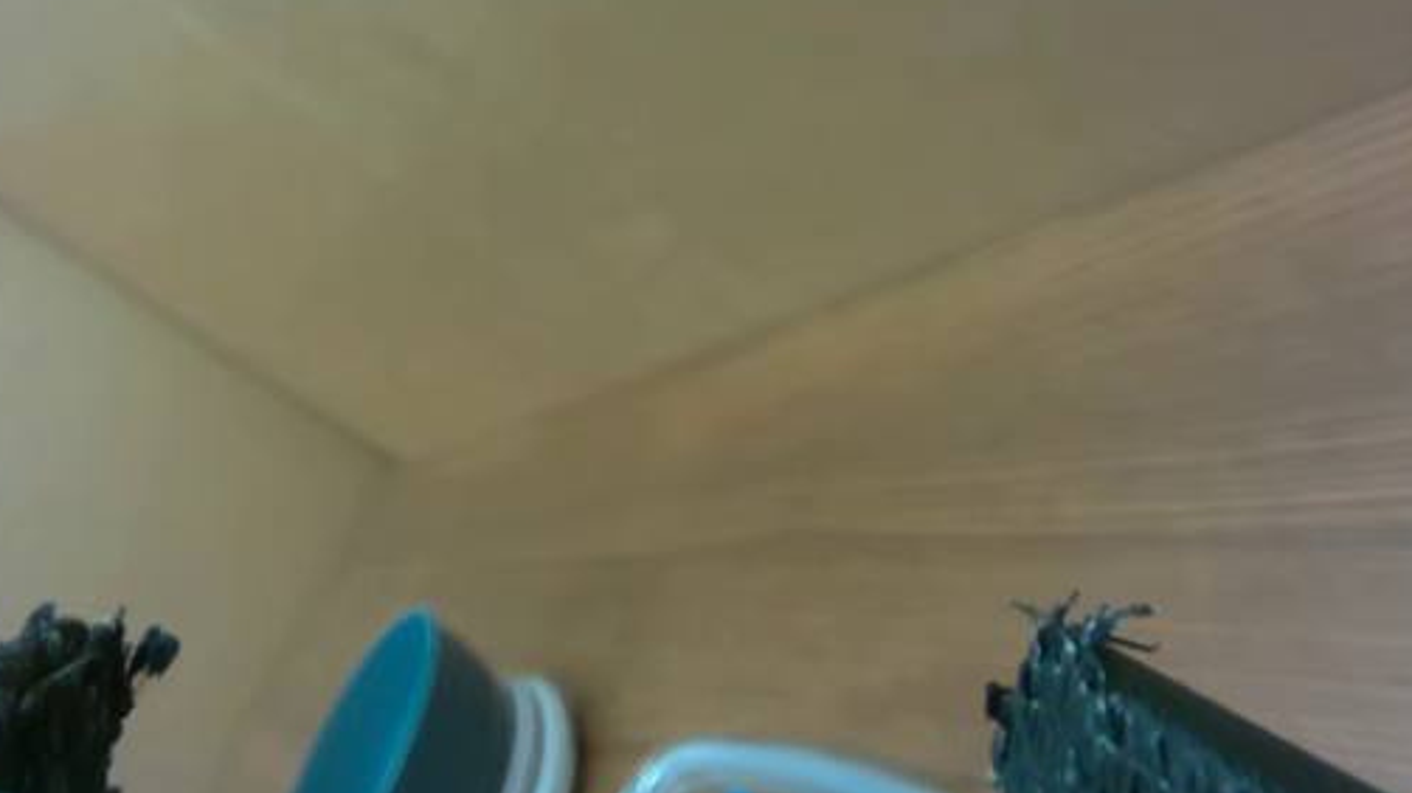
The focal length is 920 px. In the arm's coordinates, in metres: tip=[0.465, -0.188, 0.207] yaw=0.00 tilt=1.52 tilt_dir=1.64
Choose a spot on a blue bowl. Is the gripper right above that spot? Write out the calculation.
Blue bowl: at (403, 774)
Spot straight below the gripper: below the image
Gap right in the image: about -0.299 m
Gap up in the image: about 0.207 m
Image right, in the arm's axes = (cos(yaw), sin(yaw)) = (cos(0.00), sin(0.00)) = (1.000, 0.000)
Image up, in the arm's axes = (-sin(yaw), cos(yaw)) = (0.000, 1.000)
Move = gap right * image right + gap up * image up = -0.299 * (1.000, 0.000) + 0.207 * (0.000, 1.000) = (-0.299, 0.207) m
Target = tip + move = (0.465, -0.188) + (-0.299, 0.207) = (0.166, 0.019) m
Length of the move = sqrt((-0.299)^2 + 0.207^2) = 0.364 m
Lined up (within 0.02 m)? 0.364 >= 0.02, so no
